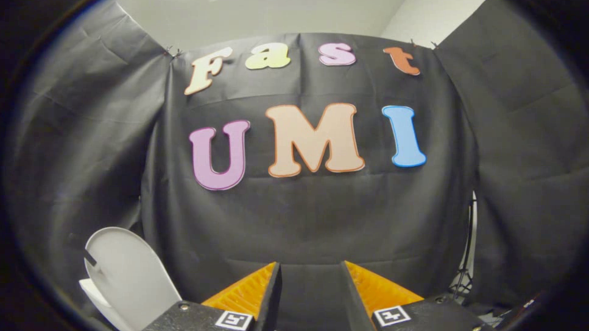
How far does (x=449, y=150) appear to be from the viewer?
0.684 meters

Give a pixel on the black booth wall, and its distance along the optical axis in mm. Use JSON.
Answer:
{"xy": [313, 219], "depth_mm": 691}

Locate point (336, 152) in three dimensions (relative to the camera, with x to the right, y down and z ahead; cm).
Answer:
(16.2, -5.9, 74.9)

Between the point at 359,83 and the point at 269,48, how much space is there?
2.026 ft

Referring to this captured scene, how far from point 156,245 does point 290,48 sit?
1393 mm

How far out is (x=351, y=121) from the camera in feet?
2.578

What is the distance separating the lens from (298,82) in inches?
34.78

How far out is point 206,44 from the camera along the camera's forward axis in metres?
1.119

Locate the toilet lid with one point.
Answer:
(127, 277)

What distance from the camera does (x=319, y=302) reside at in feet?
1.902

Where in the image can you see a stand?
[465, 274]

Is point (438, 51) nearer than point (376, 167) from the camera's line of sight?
No

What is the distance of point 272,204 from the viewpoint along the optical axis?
2.383ft

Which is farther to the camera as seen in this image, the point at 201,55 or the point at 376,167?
the point at 201,55

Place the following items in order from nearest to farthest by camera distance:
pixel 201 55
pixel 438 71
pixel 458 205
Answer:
pixel 458 205 < pixel 438 71 < pixel 201 55

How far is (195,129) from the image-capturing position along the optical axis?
87.9 cm

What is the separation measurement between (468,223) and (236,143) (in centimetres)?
117.1

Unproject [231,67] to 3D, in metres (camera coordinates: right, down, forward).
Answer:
(-0.387, -0.667, 0.976)

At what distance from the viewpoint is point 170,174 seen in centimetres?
82.8

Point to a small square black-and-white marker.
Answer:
(233, 319)

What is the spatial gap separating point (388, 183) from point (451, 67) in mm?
1019
